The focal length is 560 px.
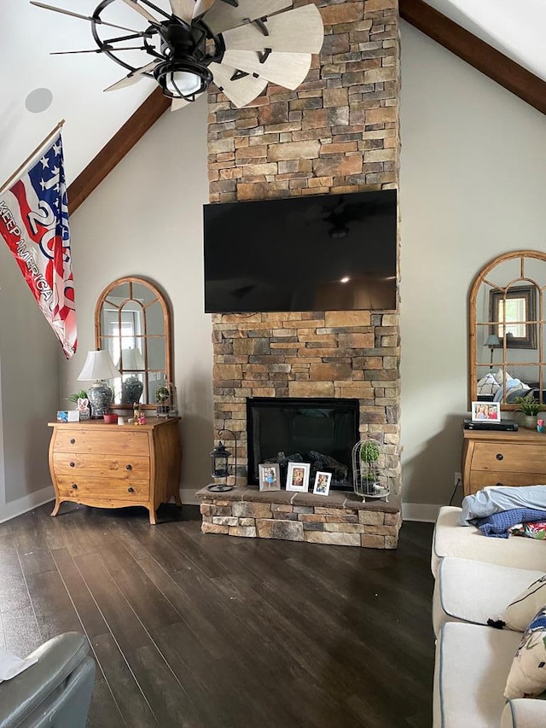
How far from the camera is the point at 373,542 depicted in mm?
3891

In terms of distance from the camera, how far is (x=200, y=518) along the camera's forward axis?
4613 mm

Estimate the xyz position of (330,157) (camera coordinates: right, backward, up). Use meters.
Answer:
(0.42, -4.08, 1.49)

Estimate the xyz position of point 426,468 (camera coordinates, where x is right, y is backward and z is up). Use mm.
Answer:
(1219, -4496, -829)

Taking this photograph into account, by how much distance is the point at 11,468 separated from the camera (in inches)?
188

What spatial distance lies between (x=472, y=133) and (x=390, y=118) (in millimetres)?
788

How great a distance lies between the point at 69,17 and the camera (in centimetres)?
370

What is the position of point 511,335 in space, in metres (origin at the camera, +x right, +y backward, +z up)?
(1.80, -4.27, 0.21)

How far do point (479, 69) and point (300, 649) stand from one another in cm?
412

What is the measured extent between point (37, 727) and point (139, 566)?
2460 millimetres

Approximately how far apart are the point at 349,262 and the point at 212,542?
2232 mm

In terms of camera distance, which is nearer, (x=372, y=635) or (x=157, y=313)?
(x=372, y=635)

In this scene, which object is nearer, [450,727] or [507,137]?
[450,727]

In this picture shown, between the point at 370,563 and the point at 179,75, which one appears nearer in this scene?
the point at 179,75

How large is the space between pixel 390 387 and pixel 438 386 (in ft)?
1.98

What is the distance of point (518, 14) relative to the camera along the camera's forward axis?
329cm

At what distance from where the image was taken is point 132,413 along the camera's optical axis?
17.0 ft

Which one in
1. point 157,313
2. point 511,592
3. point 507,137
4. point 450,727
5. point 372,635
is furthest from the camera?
point 157,313

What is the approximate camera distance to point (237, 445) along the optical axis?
4410 millimetres

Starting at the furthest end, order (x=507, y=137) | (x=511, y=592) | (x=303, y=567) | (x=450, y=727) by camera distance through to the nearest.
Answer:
(x=507, y=137) > (x=303, y=567) > (x=511, y=592) > (x=450, y=727)

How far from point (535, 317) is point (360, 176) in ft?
5.47

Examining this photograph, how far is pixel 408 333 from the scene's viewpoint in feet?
14.7

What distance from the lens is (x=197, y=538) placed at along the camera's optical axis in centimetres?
414
